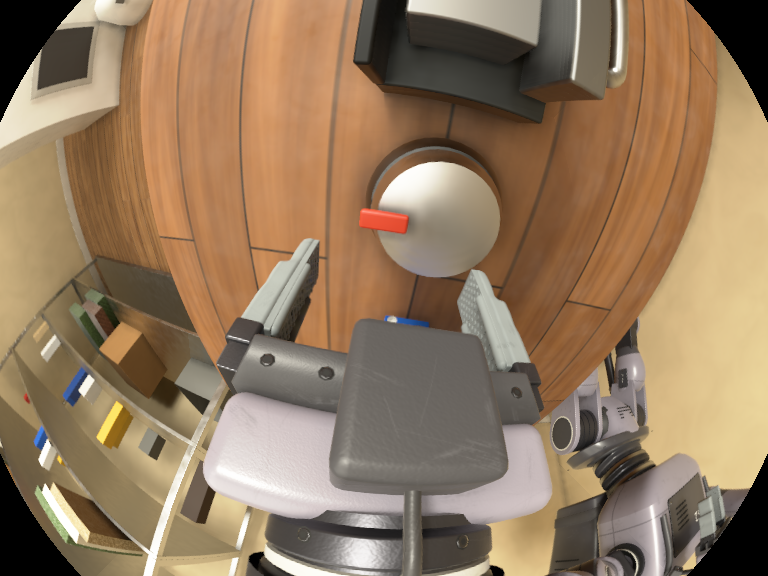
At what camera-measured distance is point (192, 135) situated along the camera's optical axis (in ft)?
0.555

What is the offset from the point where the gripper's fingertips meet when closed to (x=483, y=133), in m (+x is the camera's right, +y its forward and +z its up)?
(0.071, 0.001, 0.109)

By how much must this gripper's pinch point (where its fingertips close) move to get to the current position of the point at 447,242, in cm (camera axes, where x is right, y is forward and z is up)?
(3.7, 0.5, 2.1)

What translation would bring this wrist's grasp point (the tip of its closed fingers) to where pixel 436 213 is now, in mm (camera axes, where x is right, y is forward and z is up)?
(27, -6, 37)

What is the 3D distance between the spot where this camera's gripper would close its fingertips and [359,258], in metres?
0.088

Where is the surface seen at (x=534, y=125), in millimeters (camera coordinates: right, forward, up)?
(120, 146, 129)

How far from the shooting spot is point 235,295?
0.948 ft

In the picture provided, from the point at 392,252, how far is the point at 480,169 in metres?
0.084

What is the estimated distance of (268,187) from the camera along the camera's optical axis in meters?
0.203

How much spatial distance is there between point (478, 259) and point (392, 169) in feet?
0.284

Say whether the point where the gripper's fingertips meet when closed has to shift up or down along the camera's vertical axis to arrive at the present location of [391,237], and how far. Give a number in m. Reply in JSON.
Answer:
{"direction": "up", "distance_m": 0.025}

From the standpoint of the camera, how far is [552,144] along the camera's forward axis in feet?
0.496

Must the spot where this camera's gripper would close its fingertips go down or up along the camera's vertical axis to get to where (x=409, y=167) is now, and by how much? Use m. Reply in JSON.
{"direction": "up", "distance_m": 0.064}

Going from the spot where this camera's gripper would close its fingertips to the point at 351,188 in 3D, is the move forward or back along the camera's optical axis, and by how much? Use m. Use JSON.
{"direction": "forward", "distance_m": 0.041}

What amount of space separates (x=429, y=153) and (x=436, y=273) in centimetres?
8.5

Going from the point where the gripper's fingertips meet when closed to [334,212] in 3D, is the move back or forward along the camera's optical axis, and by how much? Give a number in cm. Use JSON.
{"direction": "forward", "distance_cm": 5.5}

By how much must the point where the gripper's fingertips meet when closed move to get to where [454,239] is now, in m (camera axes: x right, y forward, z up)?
(0.041, 0.003, 0.022)

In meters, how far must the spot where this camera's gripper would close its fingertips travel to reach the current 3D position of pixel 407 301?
0.109

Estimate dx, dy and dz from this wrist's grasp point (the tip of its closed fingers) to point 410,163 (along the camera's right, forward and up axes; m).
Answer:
(0.011, -0.014, 0.068)

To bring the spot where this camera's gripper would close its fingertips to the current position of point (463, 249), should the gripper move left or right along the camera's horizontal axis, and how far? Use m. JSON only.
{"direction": "right", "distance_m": 0.049}
